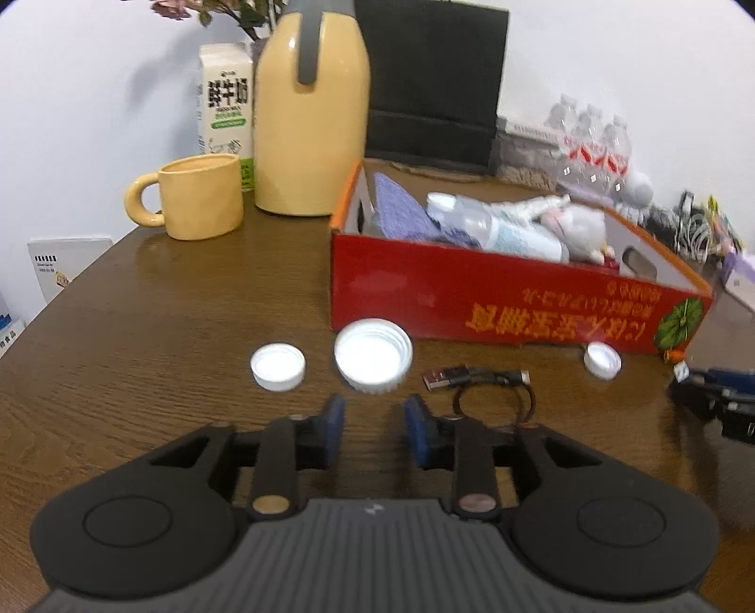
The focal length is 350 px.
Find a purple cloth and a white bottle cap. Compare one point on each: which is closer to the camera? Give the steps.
Purple cloth: pixel (405, 220), depth ≈ 24.9 cm
White bottle cap: pixel (373, 350), depth ≈ 20.0 cm
Depths: 20.0 < 24.9
Closer to the camera: white bottle cap
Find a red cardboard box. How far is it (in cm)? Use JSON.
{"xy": [436, 290], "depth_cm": 20.3}
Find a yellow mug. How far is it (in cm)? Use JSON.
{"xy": [200, 188], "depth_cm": 30.1}
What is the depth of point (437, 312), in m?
0.214
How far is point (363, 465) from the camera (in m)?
0.152
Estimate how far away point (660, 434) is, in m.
0.167
